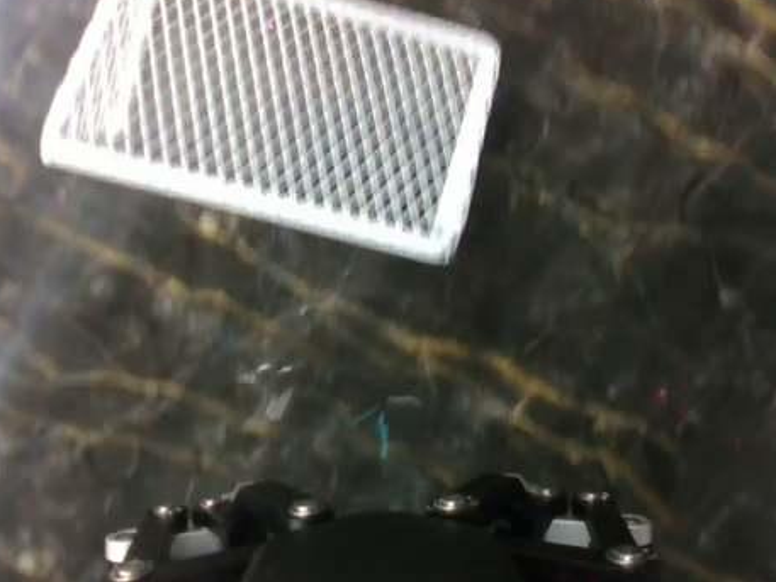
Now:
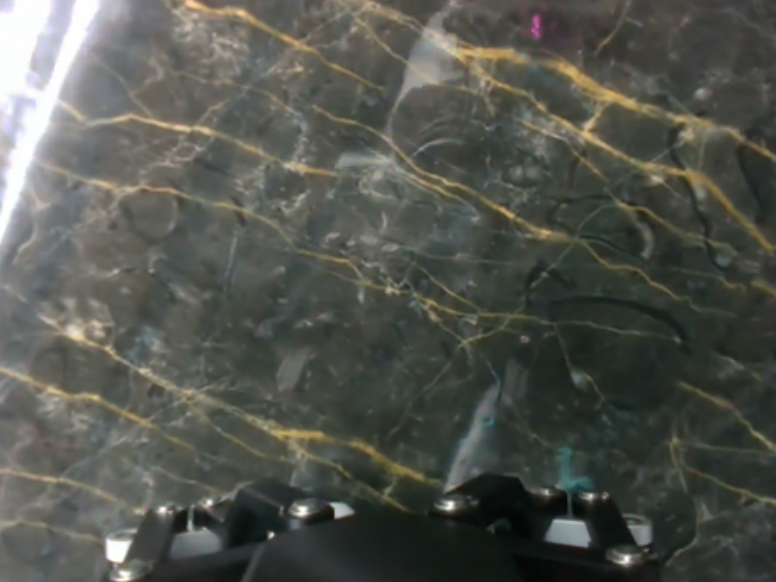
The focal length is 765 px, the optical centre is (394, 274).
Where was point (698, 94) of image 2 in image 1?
[610, 394]
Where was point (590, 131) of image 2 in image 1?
[518, 417]
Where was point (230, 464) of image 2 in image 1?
out of view
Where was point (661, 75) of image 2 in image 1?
[579, 376]
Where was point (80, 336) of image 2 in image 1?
[27, 573]
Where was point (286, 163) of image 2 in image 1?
[245, 426]
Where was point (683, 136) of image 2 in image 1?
[597, 427]
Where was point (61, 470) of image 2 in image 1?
out of view
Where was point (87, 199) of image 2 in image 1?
[51, 447]
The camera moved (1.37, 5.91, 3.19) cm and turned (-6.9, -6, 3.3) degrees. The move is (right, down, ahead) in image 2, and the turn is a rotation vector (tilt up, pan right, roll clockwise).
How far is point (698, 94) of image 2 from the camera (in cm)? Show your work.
Same point in image 1: (610, 394)
Lens distortion: small
Without the rotation = (610, 394) rotated by (6.9, 6, -3.3) degrees = (701, 288)
Disparity in y = 288 − 94 = 194 px
Pixels from centre = 288 − 274 = 14 px
Depth = (focal length × move down − pixels from centre × move ahead) / disparity = (765 × 5.91 − 14 × 3.19) / 194 = (4521.15 − 44.66) / 194 = 4476.49 / 194 = 23.1 cm
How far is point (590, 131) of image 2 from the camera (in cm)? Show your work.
Same point in image 1: (518, 417)
Lens distortion: small
Without the rotation = (518, 417) rotated by (6.9, 6, -3.3) degrees = (605, 316)
Disparity in y = 316 − 131 = 185 px
Pixels from centre = 316 − 274 = 42 px
Depth = (focal length × move down − pixels from centre × move ahead) / disparity = (765 × 5.91 − 42 × 3.19) / 185 = (4521.15 − 133.98) / 185 = 4387.17 / 185 = 23.7 cm
